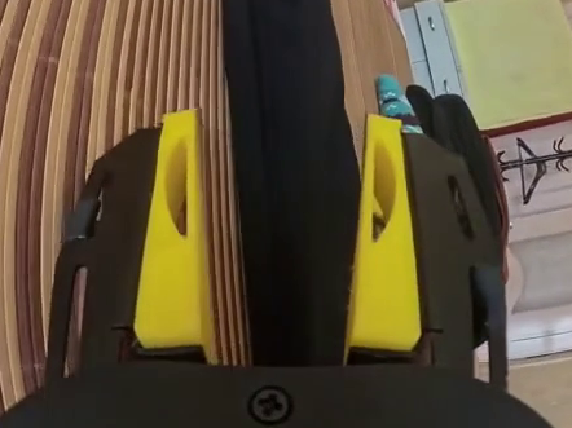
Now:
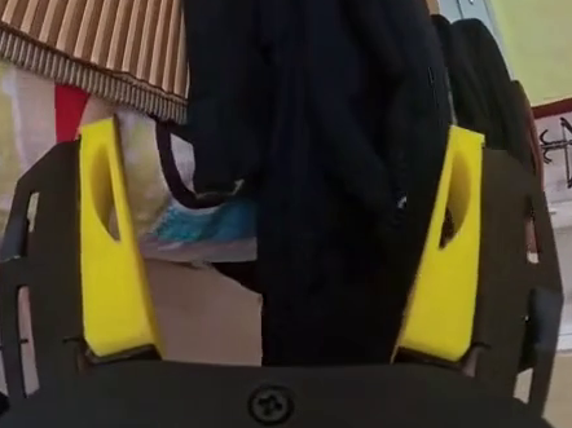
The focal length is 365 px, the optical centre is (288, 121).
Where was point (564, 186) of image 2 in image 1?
[520, 202]
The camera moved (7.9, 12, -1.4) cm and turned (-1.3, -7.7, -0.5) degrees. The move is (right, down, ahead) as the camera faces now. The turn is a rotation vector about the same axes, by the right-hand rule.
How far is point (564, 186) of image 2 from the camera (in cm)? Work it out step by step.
In image 1: (520, 202)
Lens distortion: too large to triangulate
Depth by eye ≈ 218.8 cm
